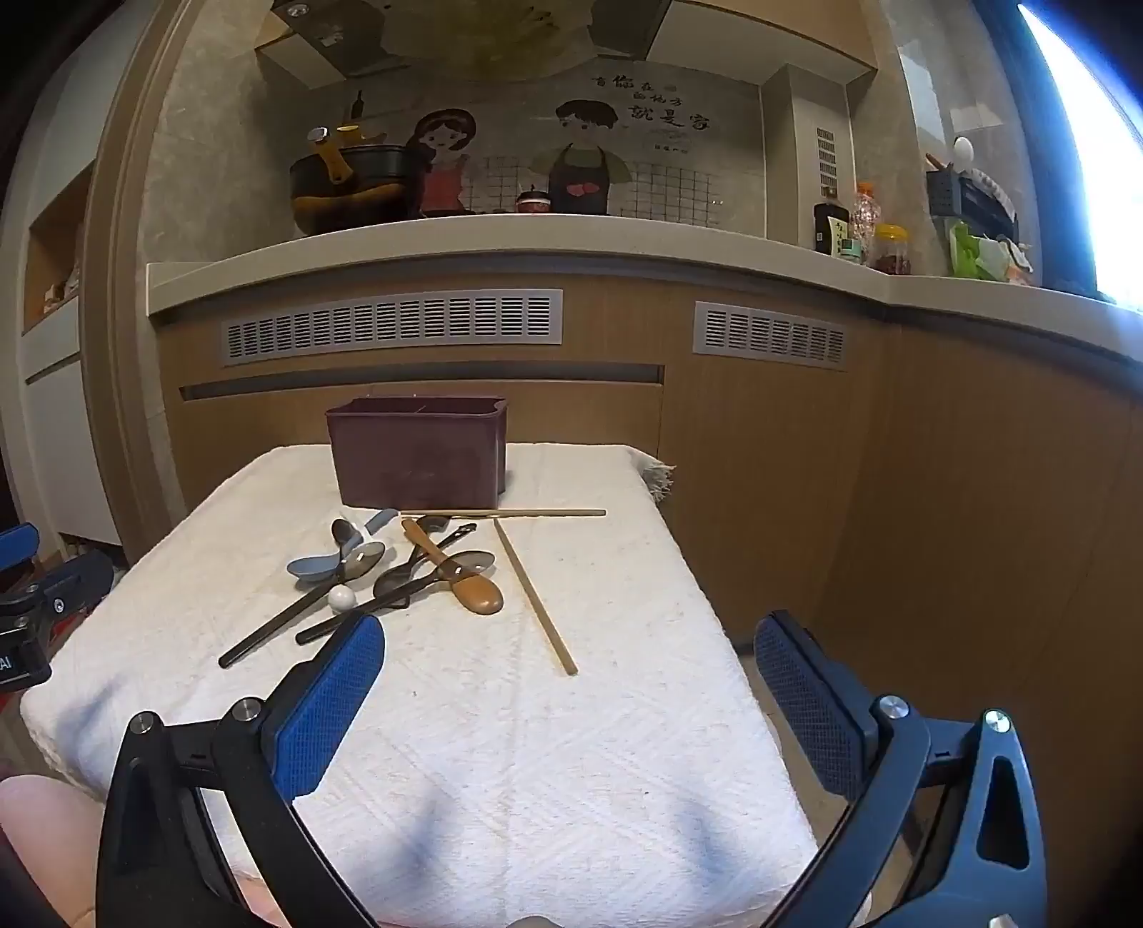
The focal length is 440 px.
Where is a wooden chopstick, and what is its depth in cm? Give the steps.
Position in the image: (458, 513)
Endpoints: (402, 513), (606, 513)
Span in pixels = 606 - 402 = 204 px
Actual span ≈ 20.5 cm
Distance = focal length · actual span / span in pixels = 440 · 20.5 / 204 = 44.2 cm
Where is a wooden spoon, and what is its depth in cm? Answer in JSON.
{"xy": [478, 594], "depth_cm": 30.2}
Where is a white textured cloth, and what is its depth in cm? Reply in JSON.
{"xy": [490, 787], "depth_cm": 17.0}
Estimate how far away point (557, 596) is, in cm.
31.8
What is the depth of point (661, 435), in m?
0.658
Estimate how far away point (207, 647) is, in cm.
21.8
